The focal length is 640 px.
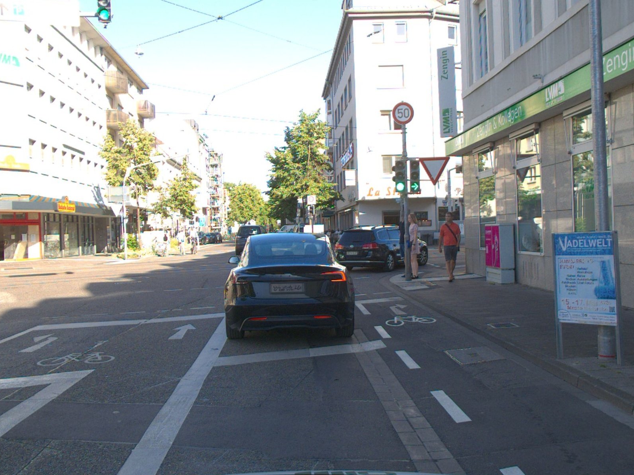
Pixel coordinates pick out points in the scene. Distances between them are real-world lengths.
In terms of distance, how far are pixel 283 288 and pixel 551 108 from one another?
6.50 meters

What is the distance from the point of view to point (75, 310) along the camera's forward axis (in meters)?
12.8

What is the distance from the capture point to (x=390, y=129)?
4652cm

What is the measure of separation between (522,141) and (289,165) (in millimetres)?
35568

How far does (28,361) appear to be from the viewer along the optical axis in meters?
7.94

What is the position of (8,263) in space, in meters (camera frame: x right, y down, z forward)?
(-17.42, 1.38, 35.98)

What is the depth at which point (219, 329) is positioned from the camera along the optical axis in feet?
33.3

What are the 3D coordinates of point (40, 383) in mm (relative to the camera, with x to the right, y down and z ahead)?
(-2890, 1458, 6664)

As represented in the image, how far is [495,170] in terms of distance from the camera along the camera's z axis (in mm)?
15874

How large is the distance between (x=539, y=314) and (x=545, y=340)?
215cm

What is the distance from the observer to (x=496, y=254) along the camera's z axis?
15.1 m

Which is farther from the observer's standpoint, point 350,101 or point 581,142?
point 350,101

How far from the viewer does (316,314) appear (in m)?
8.20

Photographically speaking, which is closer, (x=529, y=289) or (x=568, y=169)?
(x=568, y=169)

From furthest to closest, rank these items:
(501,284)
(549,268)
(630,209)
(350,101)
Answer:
1. (350,101)
2. (501,284)
3. (549,268)
4. (630,209)

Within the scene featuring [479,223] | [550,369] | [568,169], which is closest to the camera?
[550,369]

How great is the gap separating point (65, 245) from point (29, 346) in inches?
1368

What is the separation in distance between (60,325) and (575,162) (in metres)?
9.45

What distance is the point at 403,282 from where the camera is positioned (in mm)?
16368

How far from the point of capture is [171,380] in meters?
6.67

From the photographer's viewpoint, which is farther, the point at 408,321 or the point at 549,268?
the point at 549,268

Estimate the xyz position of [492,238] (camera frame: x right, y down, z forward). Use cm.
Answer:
(420, 2, 1532)

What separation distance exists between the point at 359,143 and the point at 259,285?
38996 mm
